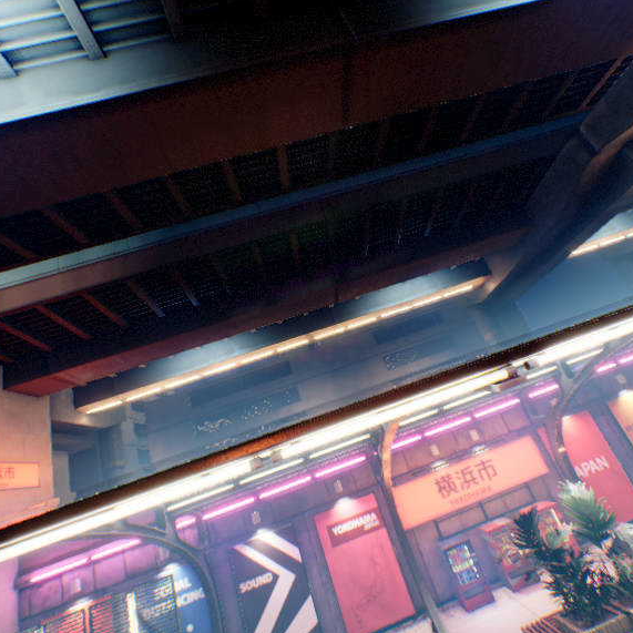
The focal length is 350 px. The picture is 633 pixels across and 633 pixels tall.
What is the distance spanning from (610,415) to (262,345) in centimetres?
1818

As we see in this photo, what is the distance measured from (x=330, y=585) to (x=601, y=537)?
9513mm

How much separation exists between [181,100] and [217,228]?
25.8 feet

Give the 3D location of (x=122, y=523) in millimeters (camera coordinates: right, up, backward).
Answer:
(-4778, -5126, -8878)

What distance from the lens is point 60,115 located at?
707 cm

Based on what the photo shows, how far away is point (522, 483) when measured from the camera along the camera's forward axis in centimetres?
1483

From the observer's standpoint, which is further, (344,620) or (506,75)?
(344,620)

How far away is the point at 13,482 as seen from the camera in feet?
49.9

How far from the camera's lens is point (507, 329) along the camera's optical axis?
26920 millimetres

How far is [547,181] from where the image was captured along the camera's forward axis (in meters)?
17.2

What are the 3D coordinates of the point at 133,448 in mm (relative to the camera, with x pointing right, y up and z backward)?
(-19608, -14206, -38631)

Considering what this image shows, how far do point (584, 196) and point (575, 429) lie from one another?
1089 cm

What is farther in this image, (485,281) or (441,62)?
(485,281)

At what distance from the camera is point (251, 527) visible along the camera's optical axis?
573 inches

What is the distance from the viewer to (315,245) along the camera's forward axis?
56.0 ft

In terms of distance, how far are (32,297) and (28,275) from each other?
3.52ft

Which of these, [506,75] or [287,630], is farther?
[287,630]

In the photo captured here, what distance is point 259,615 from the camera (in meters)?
13.3

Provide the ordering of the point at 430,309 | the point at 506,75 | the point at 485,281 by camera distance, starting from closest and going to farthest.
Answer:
the point at 506,75 → the point at 485,281 → the point at 430,309

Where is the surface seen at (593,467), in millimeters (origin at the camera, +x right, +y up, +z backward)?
(11849, -6441, -14836)

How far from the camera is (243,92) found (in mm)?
7755

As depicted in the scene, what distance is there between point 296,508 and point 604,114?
20.1 metres

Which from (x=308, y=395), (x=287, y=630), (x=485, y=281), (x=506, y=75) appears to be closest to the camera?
(x=506, y=75)
